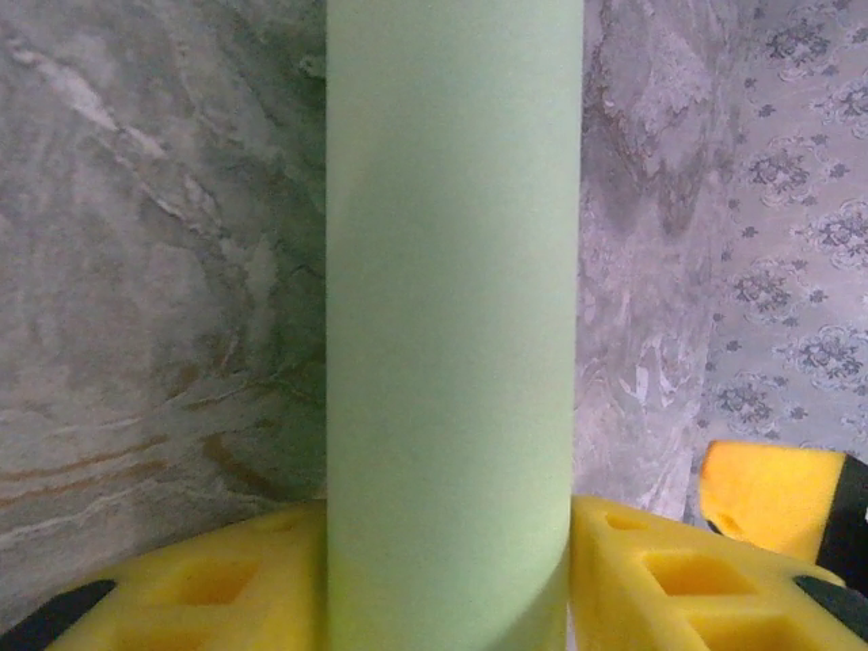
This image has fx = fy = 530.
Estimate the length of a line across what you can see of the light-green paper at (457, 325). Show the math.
True size ≈ 3.2 cm
Edge pixels: (328, 325), (574, 325)
Size in the image = 574 − 328 = 246 px
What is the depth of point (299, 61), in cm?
8.3
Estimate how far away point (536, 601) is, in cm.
6.8
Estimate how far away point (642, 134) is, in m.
0.233
